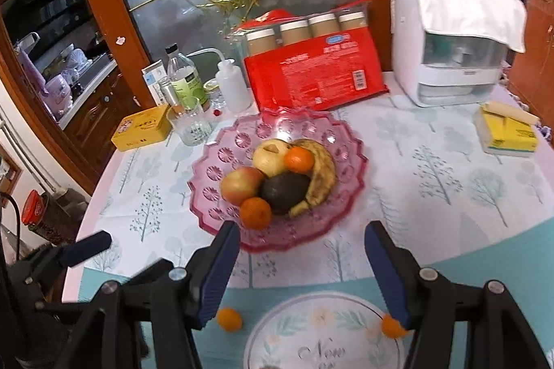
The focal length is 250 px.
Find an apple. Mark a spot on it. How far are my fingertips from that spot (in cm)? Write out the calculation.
Where the fingertips would meet: pixel (304, 228), depth ~ 12.9 cm
Apple: pixel (241, 183), depth ~ 35.1 cm
Ahead = object depth - fingertip depth = 35.1 - 12.9 = 22.2 cm
Right of the fingertips ~ -8.9 cm
Down from the fingertips ~ -0.2 cm
Straight-line distance = sqrt(ahead**2 + right**2 + down**2) = sqrt(22.2**2 + (-8.9)**2 + (-0.2)**2) = 23.9 cm
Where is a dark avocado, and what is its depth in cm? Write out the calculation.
Pixel: (284, 191)
Opposite edges: (275, 176), (297, 203)
Apparent size = sqrt((297 - 275)**2 + (203 - 176)**2) = 35 px
Actual size ~ 5.2 cm
Depth = focal length * actual size / apparent size = 250 * 5.2 / 35 = 37.1 cm
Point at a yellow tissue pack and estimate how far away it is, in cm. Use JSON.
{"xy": [149, 127], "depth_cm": 54.0}
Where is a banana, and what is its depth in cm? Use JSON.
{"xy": [324, 178], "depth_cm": 36.2}
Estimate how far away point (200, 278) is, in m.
0.075
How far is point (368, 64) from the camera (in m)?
0.489
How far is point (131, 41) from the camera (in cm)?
51.7
